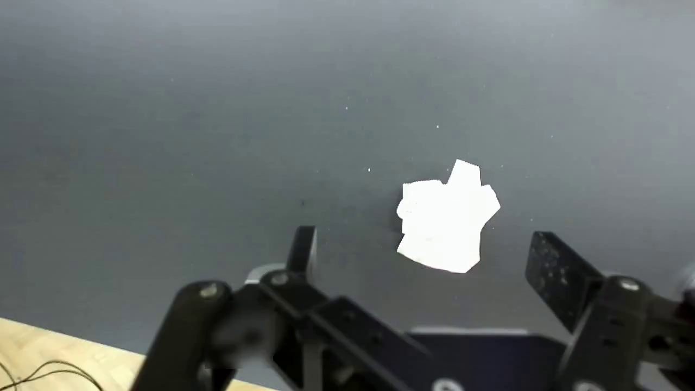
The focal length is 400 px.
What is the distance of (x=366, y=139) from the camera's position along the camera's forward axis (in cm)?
53.4

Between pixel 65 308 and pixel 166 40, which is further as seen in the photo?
pixel 65 308

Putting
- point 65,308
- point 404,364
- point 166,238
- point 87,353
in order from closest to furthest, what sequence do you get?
point 404,364
point 166,238
point 65,308
point 87,353

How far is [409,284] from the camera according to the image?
1.933 feet

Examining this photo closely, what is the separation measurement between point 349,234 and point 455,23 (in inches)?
12.17

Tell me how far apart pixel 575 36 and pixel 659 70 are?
0.11m

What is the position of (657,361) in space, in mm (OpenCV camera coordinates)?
(89, 48, 116)

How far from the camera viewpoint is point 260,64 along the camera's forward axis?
52.0cm

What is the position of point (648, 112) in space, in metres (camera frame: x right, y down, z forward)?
(0.368, -0.105, 0.491)

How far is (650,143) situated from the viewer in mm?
501

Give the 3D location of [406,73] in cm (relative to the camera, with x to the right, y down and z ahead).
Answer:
(7.2, -15.7, 50.6)

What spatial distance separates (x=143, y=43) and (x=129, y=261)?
1.074 feet

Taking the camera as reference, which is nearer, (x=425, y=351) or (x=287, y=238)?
(x=425, y=351)

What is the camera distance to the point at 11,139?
0.58 m

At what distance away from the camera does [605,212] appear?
20.87 inches

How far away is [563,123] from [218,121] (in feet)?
1.48

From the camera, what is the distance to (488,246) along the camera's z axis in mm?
560

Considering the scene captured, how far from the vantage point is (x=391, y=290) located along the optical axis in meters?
0.59

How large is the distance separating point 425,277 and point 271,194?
25.4 cm

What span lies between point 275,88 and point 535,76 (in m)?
0.33

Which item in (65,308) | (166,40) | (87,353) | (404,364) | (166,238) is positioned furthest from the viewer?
(87,353)

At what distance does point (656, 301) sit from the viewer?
114 mm
